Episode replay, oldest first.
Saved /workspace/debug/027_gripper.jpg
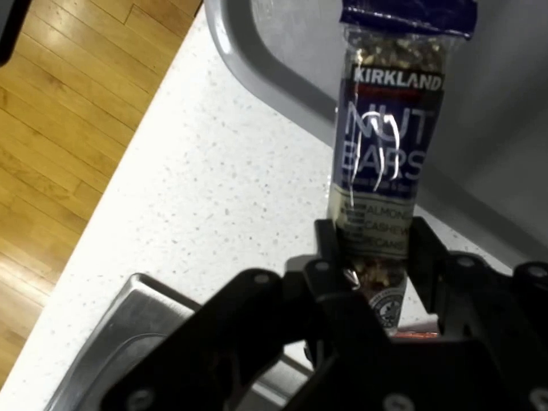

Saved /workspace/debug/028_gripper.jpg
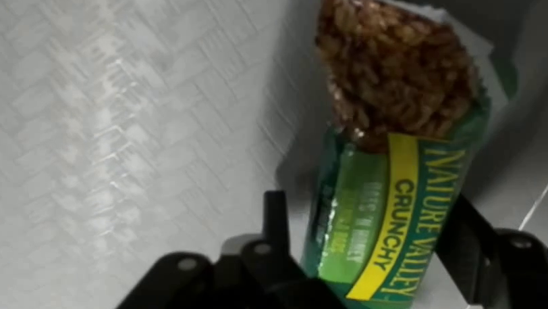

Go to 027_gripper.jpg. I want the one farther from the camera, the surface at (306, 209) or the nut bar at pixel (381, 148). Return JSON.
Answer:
{"estimate": "surface at (306, 209)"}
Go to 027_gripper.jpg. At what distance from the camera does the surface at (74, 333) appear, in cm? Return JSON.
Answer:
{"estimate_cm": 33.5}
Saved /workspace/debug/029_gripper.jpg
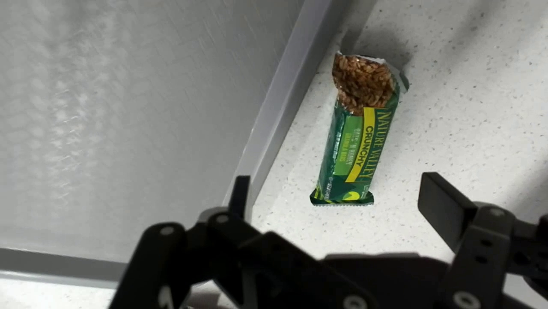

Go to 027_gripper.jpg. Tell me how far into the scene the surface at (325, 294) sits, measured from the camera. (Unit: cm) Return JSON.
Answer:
{"estimate_cm": 10.8}
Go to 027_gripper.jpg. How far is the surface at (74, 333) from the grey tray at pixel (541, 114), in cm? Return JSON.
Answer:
{"estimate_cm": 35.5}
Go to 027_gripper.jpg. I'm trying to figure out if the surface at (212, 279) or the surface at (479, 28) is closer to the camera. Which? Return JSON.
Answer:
{"estimate": "surface at (479, 28)"}
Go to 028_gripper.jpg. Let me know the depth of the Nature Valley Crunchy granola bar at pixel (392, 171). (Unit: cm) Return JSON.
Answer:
{"estimate_cm": 13.2}
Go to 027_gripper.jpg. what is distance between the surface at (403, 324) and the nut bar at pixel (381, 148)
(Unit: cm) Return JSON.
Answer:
{"estimate_cm": 18.4}
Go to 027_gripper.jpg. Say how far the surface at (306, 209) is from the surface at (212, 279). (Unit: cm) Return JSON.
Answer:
{"estimate_cm": 8.6}
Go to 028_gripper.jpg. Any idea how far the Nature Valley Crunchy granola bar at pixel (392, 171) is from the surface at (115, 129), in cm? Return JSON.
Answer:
{"estimate_cm": 9.1}
